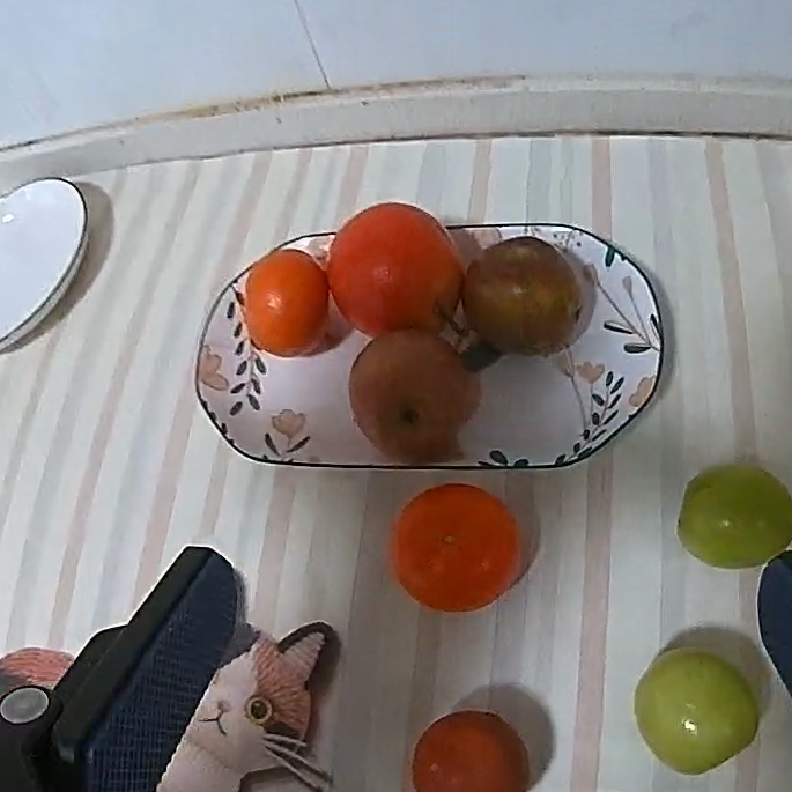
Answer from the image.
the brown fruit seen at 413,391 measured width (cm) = 6
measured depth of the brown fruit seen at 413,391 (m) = 0.34
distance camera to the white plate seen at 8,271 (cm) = 51
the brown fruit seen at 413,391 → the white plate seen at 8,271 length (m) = 0.42
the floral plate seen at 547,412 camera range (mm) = 396
